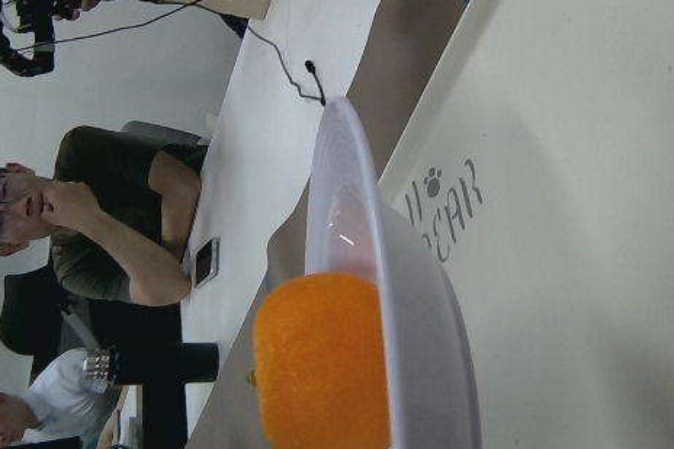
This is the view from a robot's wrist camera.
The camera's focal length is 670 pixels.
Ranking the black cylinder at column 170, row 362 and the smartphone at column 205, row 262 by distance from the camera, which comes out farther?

smartphone

